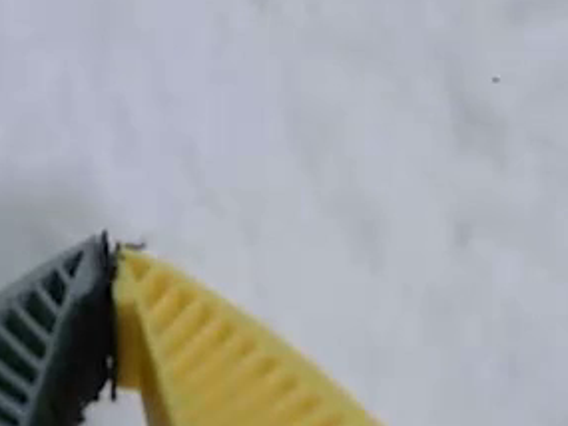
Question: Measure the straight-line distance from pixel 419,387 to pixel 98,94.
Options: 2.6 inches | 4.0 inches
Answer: 2.6 inches

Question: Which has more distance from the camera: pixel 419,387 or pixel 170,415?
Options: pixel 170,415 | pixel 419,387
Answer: pixel 419,387

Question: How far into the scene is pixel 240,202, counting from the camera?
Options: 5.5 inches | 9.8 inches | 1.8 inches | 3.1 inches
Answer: 5.5 inches

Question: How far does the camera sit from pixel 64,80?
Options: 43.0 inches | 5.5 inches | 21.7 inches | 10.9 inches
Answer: 5.5 inches

